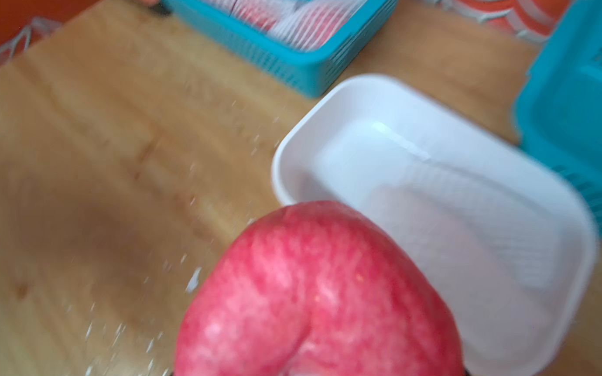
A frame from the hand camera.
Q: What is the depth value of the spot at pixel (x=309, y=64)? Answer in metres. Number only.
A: 0.272
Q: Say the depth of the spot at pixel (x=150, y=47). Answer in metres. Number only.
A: 0.458
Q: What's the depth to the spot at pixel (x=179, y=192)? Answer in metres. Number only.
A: 0.349
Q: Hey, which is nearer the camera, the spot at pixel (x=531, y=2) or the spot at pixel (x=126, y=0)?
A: spot at pixel (x=531, y=2)
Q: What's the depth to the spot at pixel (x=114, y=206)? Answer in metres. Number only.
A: 0.351
